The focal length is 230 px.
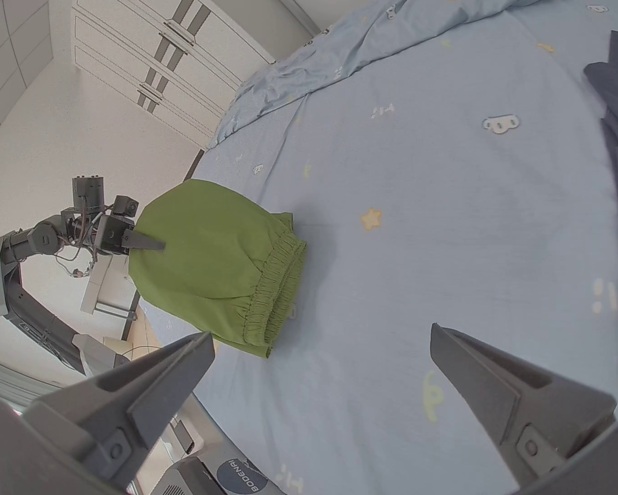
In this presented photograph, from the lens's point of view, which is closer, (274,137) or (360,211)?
(360,211)

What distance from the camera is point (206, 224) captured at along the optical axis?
33.3cm

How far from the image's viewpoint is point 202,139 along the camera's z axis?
2.149 m

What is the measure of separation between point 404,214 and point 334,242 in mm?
118

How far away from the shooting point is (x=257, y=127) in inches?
32.82

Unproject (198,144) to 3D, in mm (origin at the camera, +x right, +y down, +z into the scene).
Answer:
(-1207, -1090, 2251)

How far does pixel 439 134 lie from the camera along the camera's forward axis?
0.991 ft

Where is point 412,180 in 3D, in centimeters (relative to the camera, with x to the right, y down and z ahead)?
(15.1, -9.4, 31.2)

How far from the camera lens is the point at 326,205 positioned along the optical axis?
41.2 centimetres

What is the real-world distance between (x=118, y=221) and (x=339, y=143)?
42.9 cm

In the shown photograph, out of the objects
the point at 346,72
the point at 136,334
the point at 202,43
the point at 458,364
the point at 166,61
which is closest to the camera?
the point at 458,364

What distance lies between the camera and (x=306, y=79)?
0.645 metres

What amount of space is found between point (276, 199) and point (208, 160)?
2.855ft

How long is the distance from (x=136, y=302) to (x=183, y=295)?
11.704 ft

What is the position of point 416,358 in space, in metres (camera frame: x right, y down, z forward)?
(0.115, 0.122, 0.231)

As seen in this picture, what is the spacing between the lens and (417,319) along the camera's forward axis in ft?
0.808

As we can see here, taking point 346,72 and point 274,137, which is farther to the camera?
point 274,137

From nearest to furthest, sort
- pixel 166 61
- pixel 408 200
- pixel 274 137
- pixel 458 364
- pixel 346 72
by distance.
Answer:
pixel 458 364
pixel 408 200
pixel 346 72
pixel 274 137
pixel 166 61

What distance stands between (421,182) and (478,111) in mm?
148

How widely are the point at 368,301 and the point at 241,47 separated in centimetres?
150.4

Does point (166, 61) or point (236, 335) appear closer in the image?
point (236, 335)

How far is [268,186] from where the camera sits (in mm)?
579

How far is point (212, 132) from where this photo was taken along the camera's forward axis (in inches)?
77.88
